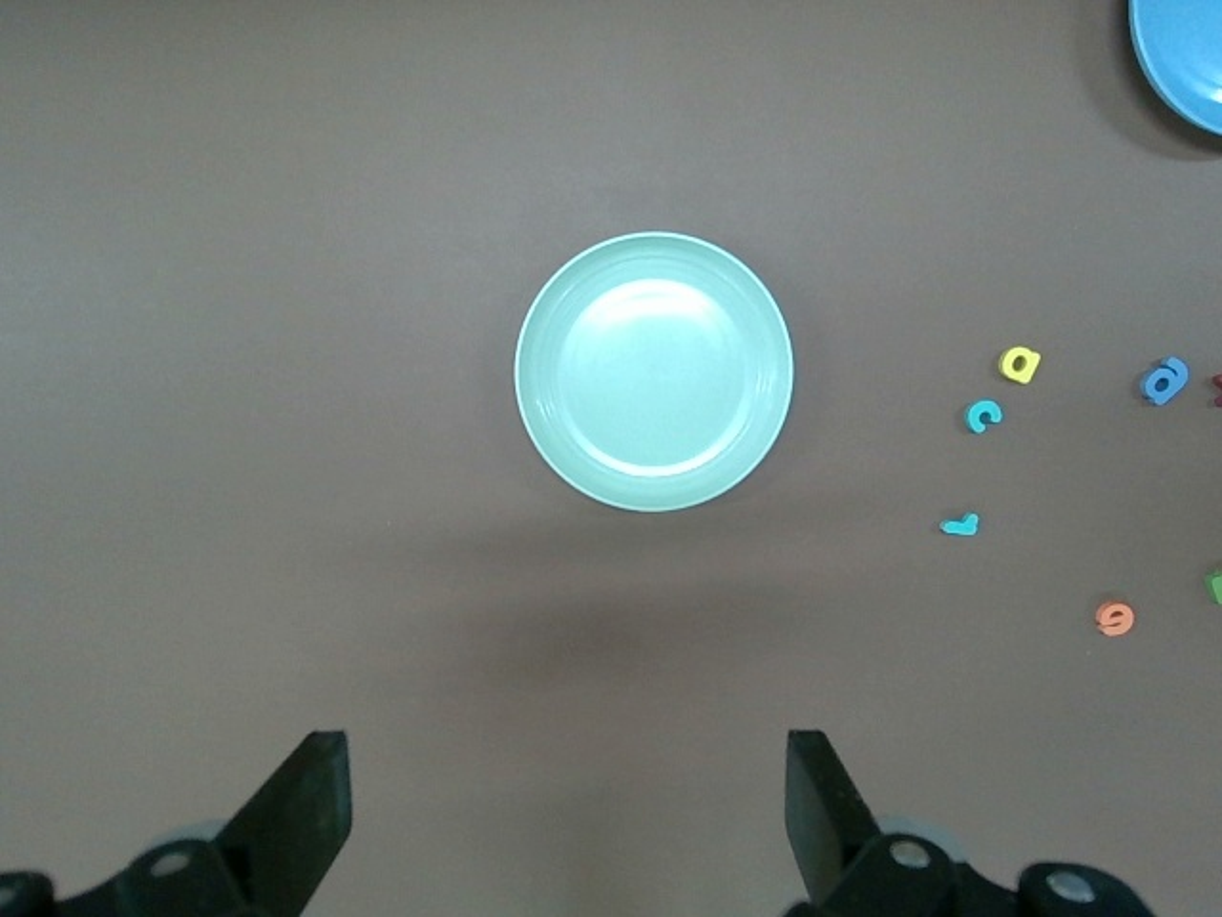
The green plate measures 19.6 centimetres across.
